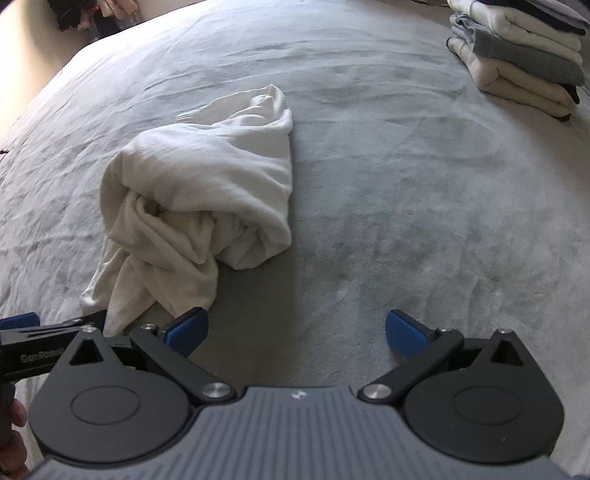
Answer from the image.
Q: Using depth, how far is the point at (x=263, y=140) from the point at (x=132, y=36)? Answer in a sentence.
A: The point at (x=263, y=140) and the point at (x=132, y=36) sit about 120.2 cm from each other.
Q: Out of the point at (x=316, y=343) and the point at (x=132, y=36), which is closer in? Answer in a sentence.
A: Of the point at (x=316, y=343) and the point at (x=132, y=36), the lower depth value goes to the point at (x=316, y=343).
Q: How distant is the point at (x=402, y=180) from the point at (x=236, y=190)? Answer in a sentence.
A: The real-world distance between the point at (x=236, y=190) and the point at (x=402, y=180) is approximately 13.0 cm.
Q: Camera distance of the point at (x=103, y=158)? Answer in a sentence.
A: Along the camera's viewing axis, the point at (x=103, y=158) is 27.1 cm out.
Q: Guess how far the point at (x=236, y=190) is from the lens. Answer in a sentence.
A: The point at (x=236, y=190) lies at roughly 13.6 cm from the camera.
